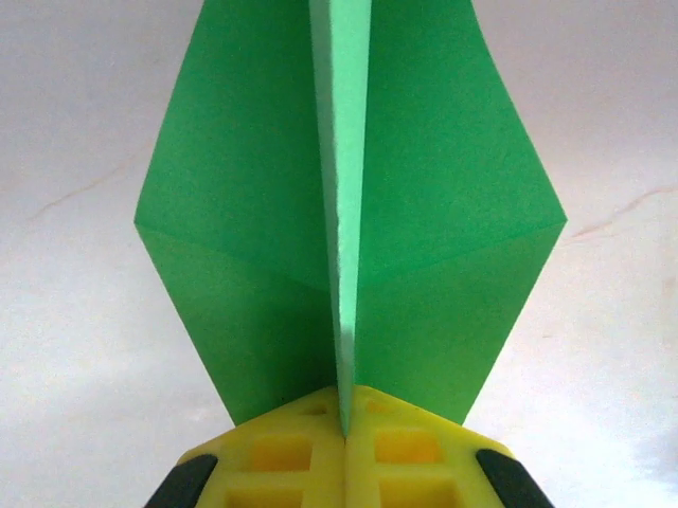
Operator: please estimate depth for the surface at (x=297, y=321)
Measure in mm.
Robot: 71 millimetres.
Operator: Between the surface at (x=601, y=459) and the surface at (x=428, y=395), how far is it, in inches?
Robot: 4.7 inches.
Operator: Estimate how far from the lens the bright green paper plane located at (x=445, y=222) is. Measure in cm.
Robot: 6.6 centimetres.
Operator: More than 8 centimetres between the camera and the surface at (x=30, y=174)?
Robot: Yes.
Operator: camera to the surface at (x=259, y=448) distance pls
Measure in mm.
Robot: 69 millimetres.
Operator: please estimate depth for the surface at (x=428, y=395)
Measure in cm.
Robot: 9.2 centimetres.
